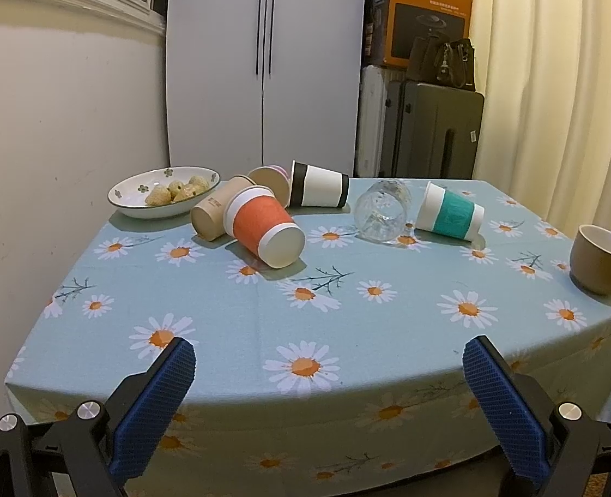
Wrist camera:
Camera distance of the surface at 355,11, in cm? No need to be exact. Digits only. 140
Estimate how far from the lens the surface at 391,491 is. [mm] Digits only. 495
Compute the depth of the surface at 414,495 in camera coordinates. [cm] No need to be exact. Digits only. 48
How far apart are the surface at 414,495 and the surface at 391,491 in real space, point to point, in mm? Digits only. 45
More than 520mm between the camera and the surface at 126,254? nope
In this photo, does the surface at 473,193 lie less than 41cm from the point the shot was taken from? nope
